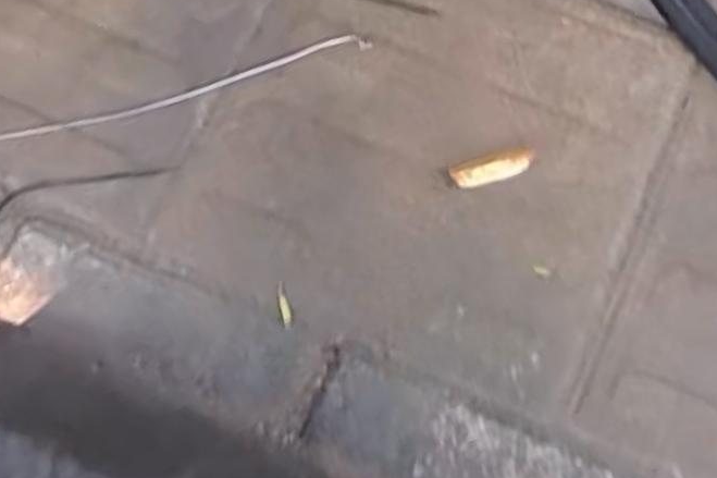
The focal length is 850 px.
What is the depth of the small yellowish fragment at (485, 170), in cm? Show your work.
Edge pixels: (449, 179), (534, 156)
Physical size: about 5.0 cm
Size in the image = sqrt((534 - 449)^2 + (179 - 156)^2) = 88 px
Depth = focal length * physical size / size in the image = 850 * 5.0 / 88 = 48.3 cm
